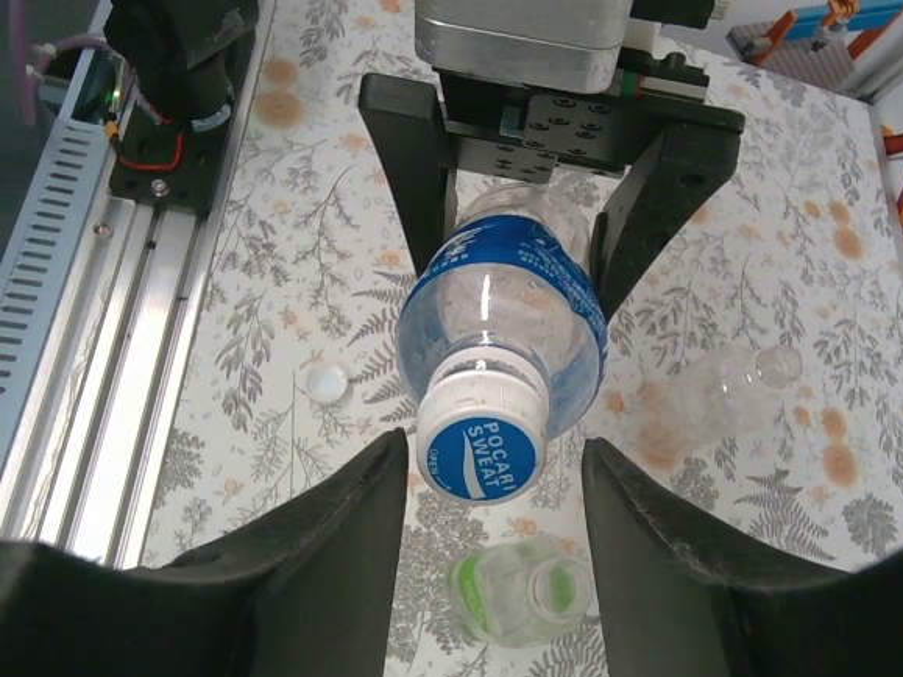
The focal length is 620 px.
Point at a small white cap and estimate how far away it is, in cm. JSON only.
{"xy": [328, 381], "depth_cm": 46.1}
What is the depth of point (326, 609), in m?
0.081
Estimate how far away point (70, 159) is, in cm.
45.8
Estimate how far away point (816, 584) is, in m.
0.043
